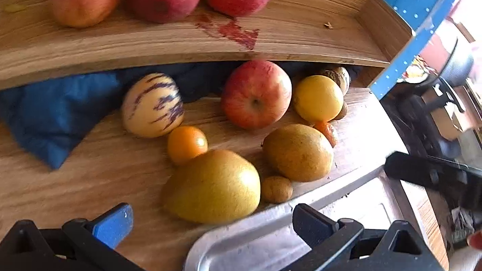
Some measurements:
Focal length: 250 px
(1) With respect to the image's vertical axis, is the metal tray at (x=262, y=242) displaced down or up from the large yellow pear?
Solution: Down
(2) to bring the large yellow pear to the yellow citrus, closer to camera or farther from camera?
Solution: Farther
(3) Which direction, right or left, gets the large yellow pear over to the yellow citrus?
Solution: Right
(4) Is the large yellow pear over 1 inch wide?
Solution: Yes
